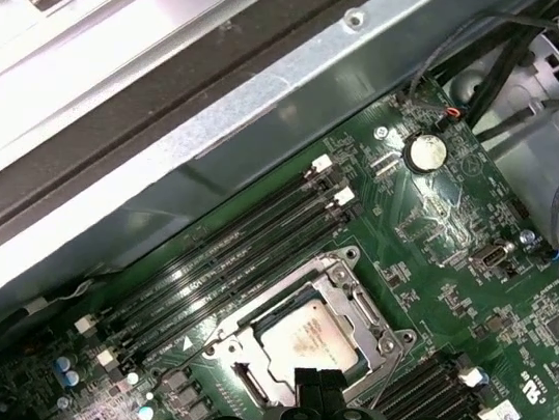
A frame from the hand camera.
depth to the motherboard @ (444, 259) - 8.9 in
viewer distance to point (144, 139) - 3.2 in
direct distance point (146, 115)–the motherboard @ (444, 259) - 7.6 in
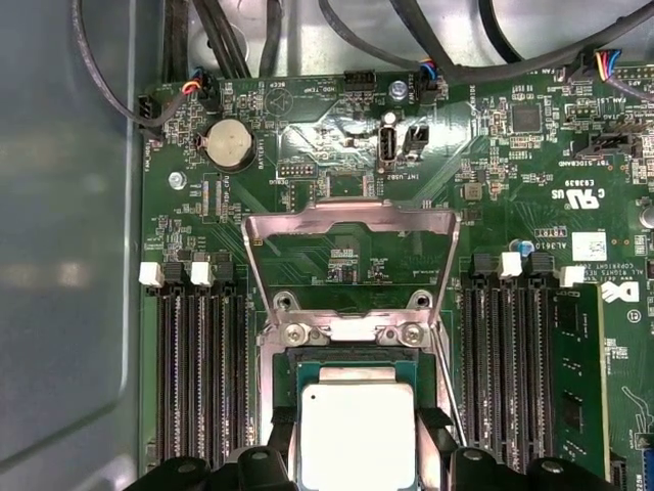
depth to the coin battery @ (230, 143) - 6.6 in
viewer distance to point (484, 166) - 6.5 in
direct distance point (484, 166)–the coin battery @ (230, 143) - 4.1 in
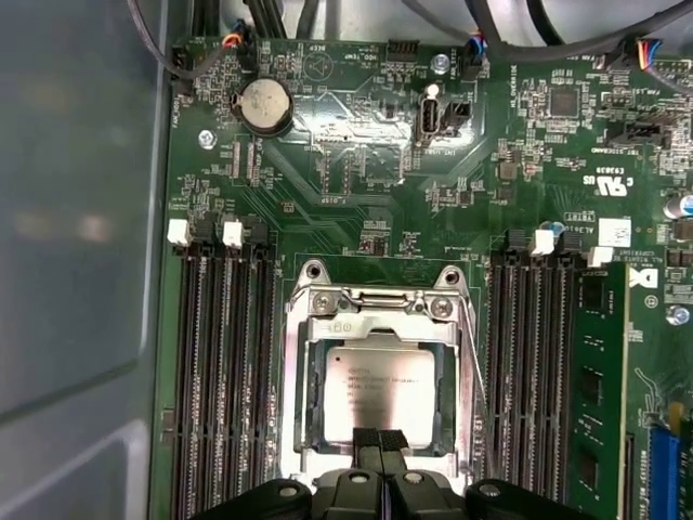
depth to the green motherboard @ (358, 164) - 6.9 in
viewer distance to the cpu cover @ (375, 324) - 6.6 in
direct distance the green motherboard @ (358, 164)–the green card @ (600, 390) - 4.8 in
